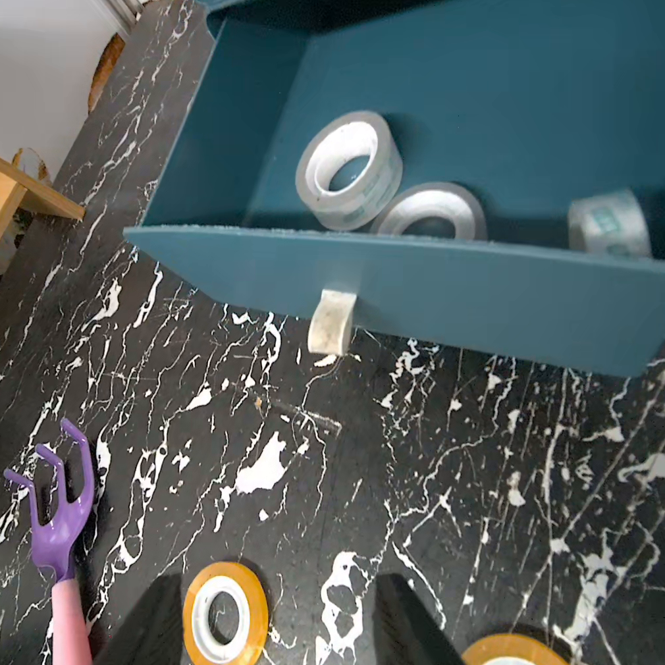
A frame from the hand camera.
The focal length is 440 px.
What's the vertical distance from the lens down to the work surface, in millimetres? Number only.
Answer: 240
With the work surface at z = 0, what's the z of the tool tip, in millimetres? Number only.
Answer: 146
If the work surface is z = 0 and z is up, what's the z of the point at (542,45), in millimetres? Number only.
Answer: 85
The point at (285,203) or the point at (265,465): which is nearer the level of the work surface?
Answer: point at (265,465)
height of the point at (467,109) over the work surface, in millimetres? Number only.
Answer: 84
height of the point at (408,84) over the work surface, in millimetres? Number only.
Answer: 86
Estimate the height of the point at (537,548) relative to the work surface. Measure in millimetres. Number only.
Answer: 0
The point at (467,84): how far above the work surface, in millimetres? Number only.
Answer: 85
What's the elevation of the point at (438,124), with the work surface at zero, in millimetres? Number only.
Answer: 83
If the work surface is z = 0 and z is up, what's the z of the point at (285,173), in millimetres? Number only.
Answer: 81
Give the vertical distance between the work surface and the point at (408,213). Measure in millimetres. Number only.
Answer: 83
